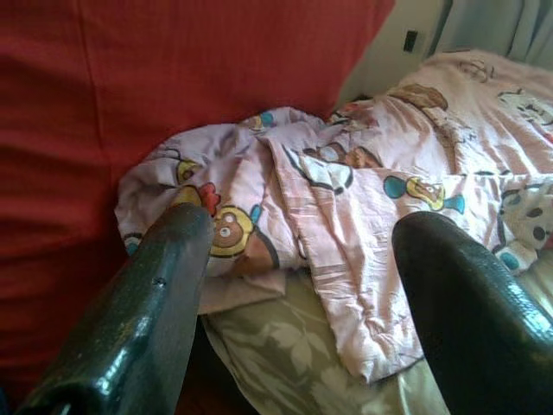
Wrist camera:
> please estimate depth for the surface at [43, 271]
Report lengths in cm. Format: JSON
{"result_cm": 53.5}
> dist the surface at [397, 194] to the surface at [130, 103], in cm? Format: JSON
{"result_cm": 44.0}
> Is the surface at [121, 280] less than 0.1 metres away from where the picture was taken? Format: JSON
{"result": true}
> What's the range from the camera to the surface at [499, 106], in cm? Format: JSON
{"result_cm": 96.9}
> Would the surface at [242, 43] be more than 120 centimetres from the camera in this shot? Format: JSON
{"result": false}
